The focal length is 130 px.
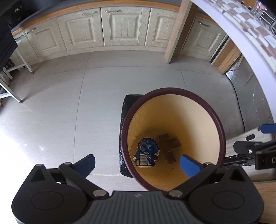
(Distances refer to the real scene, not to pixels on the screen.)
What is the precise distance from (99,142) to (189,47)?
42.61 inches

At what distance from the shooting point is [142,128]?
430 mm

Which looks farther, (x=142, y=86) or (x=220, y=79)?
(x=220, y=79)

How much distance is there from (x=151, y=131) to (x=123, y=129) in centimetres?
24.6

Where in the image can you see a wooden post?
[176,34]

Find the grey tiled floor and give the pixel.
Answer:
(69, 103)

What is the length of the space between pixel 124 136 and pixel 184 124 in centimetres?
22.9

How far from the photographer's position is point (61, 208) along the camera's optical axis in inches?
1.70

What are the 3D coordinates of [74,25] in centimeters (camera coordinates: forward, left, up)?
(65.7, 47.7, 75.7)

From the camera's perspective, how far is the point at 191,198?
5.4 centimetres

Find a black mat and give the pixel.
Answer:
[128,105]

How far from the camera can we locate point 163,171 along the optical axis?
1.460ft

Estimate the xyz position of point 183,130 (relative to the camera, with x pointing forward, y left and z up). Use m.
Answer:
(0.416, -0.156, -0.014)

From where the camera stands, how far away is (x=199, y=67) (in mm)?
1022

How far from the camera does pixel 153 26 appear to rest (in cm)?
75.8

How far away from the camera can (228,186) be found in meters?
0.056

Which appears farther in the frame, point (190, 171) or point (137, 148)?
point (137, 148)

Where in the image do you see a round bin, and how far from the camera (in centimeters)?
(219,124), 27.2 centimeters

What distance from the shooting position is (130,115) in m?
0.262

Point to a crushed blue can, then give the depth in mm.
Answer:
[146,152], 441 mm

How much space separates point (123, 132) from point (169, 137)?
28.5 centimetres

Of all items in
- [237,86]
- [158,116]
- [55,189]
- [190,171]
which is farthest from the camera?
[237,86]
